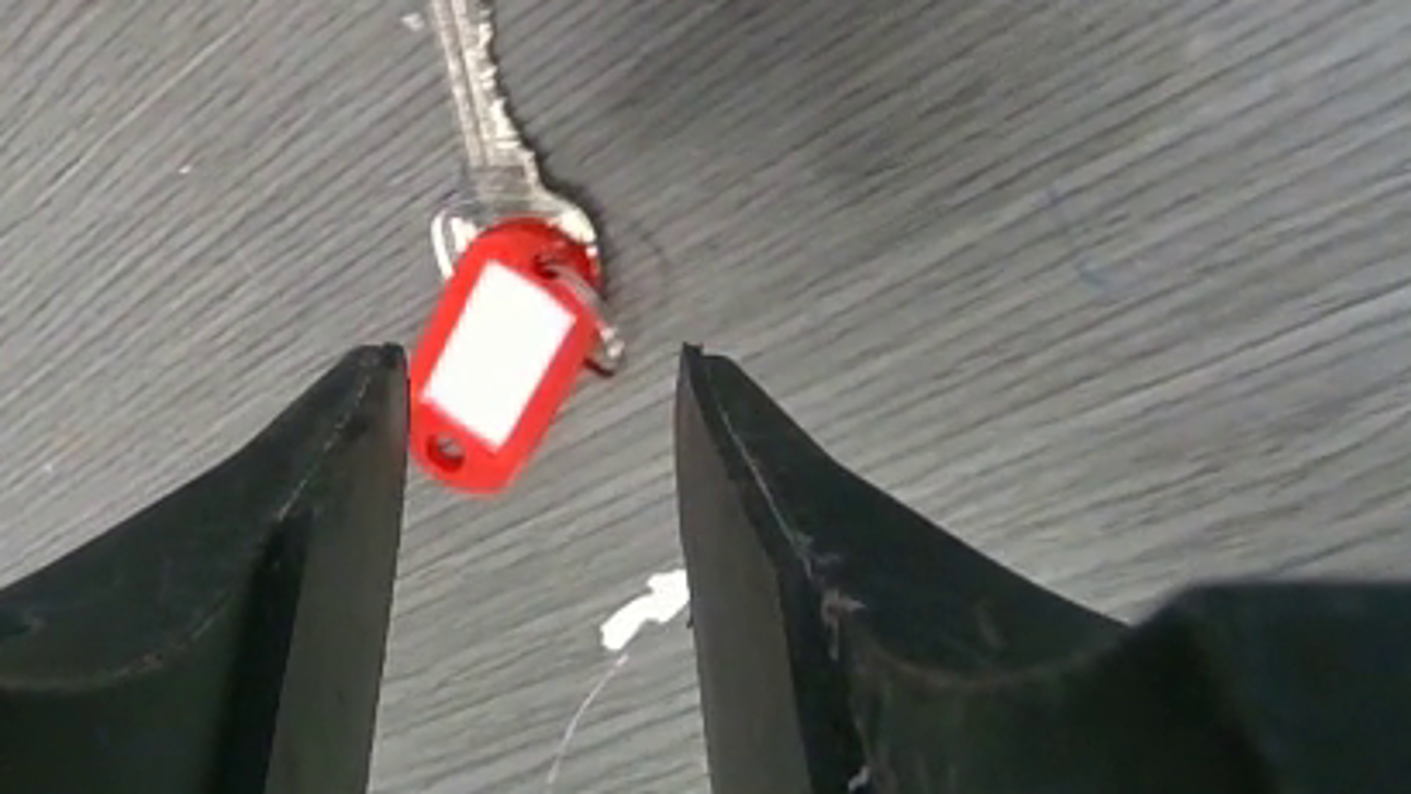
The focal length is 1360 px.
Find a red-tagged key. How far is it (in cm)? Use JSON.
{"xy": [501, 350], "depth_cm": 18.9}
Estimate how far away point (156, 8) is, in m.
0.19
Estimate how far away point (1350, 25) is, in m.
0.14
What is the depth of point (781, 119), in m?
0.16
